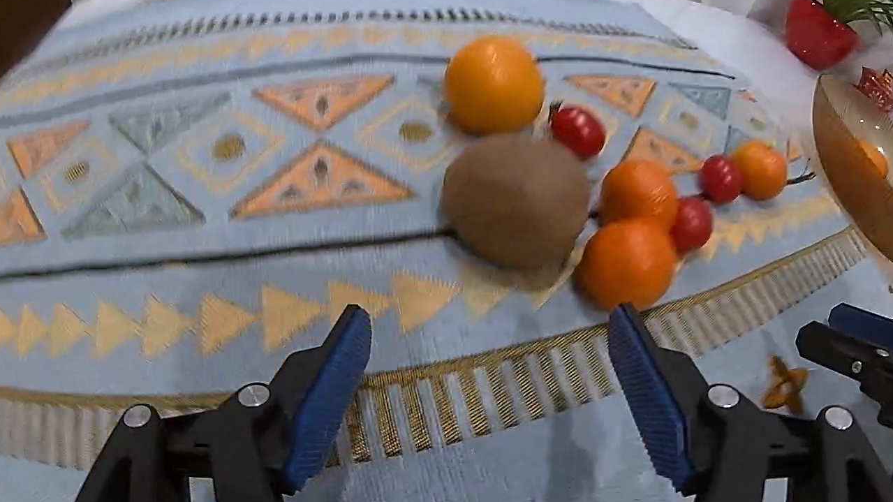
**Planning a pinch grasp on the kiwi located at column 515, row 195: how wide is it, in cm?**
5.9 cm

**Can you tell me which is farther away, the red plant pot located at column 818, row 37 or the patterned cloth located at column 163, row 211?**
the red plant pot

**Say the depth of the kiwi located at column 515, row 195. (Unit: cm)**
16.0 cm

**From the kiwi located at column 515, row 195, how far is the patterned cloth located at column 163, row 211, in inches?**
6.3 in

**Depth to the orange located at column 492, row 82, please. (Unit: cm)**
20.8 cm

